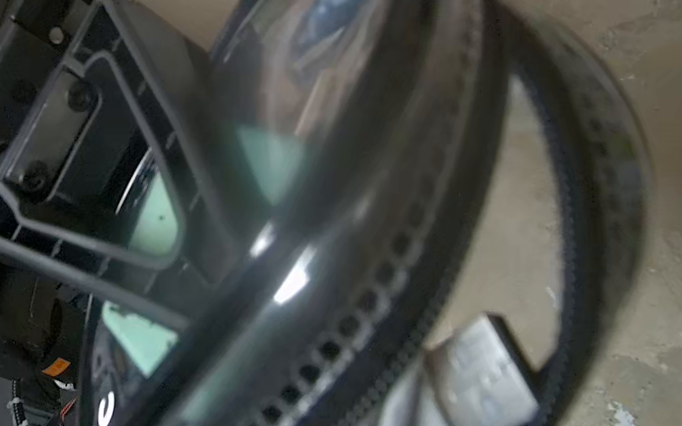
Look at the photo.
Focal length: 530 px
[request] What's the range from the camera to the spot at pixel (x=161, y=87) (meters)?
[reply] approx. 0.096 meters
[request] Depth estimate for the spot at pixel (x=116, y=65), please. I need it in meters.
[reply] approx. 0.103 meters
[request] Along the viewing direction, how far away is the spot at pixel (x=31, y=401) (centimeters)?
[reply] approx. 46.4 centimeters
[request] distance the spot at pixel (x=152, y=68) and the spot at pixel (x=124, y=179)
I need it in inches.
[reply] approx. 1.3 inches
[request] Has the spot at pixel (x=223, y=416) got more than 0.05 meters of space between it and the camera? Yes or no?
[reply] yes
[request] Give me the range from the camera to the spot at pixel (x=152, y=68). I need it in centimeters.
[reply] approx. 9.9 centimeters
